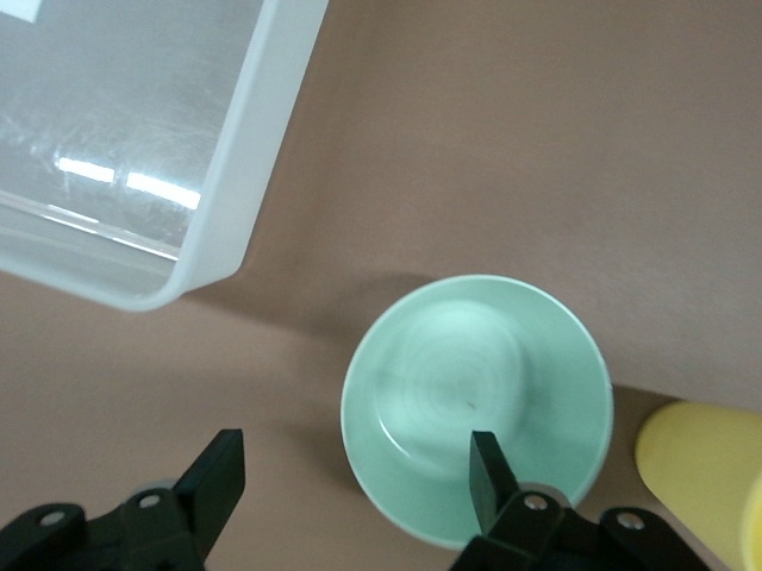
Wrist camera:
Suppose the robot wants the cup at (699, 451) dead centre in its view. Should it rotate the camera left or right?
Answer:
right
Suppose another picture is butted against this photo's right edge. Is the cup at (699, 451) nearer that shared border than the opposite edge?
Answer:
yes
